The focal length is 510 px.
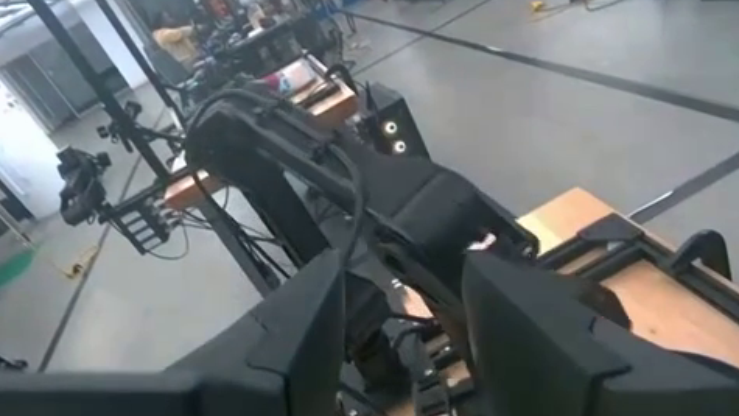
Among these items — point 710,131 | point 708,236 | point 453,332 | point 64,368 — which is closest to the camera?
point 453,332

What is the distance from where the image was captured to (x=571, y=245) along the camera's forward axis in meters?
0.703

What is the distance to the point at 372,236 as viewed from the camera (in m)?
0.353

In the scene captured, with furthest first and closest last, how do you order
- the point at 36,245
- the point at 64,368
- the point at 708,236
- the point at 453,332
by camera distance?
the point at 36,245, the point at 64,368, the point at 708,236, the point at 453,332

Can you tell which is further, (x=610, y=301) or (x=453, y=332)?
(x=453, y=332)

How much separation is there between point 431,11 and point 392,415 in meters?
5.286

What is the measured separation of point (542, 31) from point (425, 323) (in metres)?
3.700

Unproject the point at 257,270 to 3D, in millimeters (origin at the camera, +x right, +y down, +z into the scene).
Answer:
(-439, 242, 1954)

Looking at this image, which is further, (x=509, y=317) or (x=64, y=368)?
(x=64, y=368)

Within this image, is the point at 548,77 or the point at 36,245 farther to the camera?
the point at 36,245

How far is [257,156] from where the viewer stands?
48.5cm

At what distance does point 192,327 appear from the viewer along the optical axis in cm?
244.6

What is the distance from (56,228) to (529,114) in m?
4.537

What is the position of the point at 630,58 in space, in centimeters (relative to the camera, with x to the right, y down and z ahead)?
(151.0, -86.4, 290.2)

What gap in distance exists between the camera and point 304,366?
0.229ft

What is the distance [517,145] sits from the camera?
2.630 metres

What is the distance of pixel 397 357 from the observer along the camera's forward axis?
645 mm

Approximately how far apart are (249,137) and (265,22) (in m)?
2.968

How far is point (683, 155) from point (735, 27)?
1.203 m

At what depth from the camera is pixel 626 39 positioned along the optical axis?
3.102 m

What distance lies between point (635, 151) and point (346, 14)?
13.570ft

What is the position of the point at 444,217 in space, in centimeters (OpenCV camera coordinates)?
(4.8, 0.6, 32.6)

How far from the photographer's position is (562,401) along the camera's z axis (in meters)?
0.066
